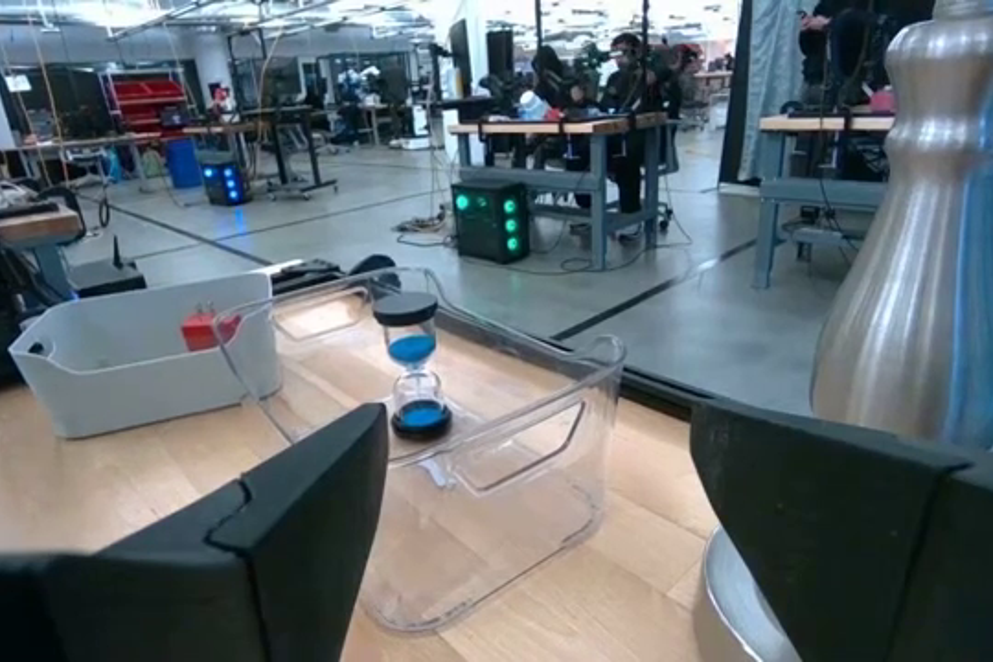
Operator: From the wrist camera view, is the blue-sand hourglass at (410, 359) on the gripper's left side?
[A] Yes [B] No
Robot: A
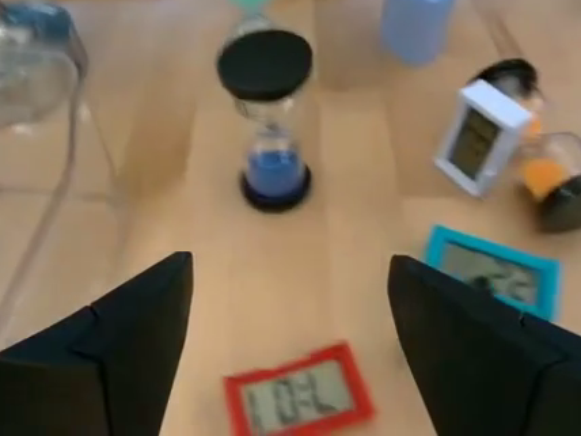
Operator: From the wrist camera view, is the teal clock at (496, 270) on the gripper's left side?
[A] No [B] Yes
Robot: A
